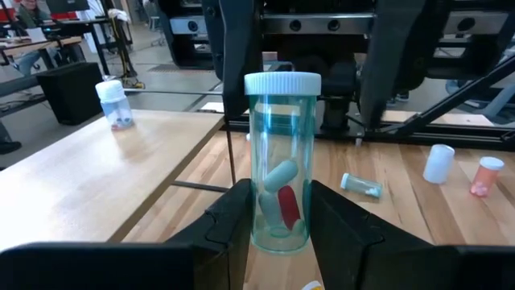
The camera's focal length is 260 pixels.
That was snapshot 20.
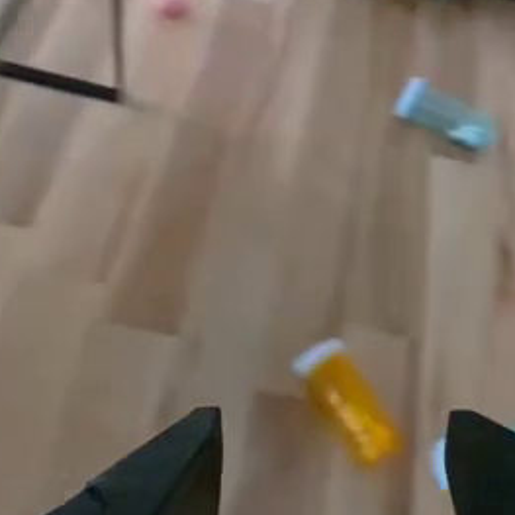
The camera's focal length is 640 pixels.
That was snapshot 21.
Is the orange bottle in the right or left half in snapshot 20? Right.
